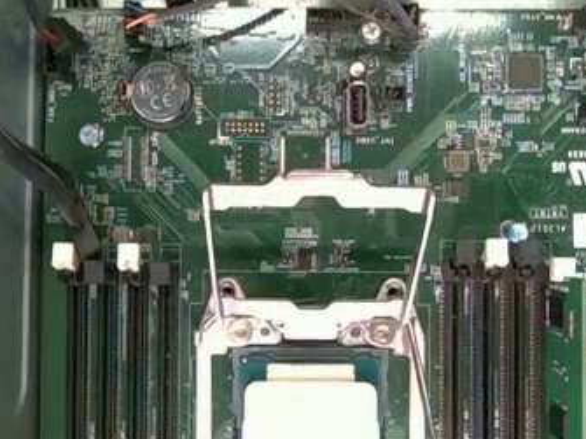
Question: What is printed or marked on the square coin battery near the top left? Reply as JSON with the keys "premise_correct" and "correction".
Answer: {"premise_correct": false, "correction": "The coin battery near the top left is round, not square."}

Question: Compute the depth of the green board near x=541, y=156 in camera coordinates. Answer in a sentence.
Answer: In camera coordinates, the green board near x=541, y=156 has a depth of 23.4 centimetres.

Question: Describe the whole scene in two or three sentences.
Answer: The photo looks down on a computer motherboard with a processor socket in a metal frame at the lower middle. Long dark memory slots, some with white end clips, run along both sides of the socket. Cables, small connectors, chips and a silver coin battery are spread over the upper part.

Question: For the log: distance between the green board near x=541, y=156 and the point at x=4, y=343? Answer in a sentence.
Answer: The distance of the green board near x=541, y=156 from the point at x=4, y=343 is about 18.4 centimetres.

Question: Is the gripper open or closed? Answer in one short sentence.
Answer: No gripper can be seen in this photo, so I can't tell.

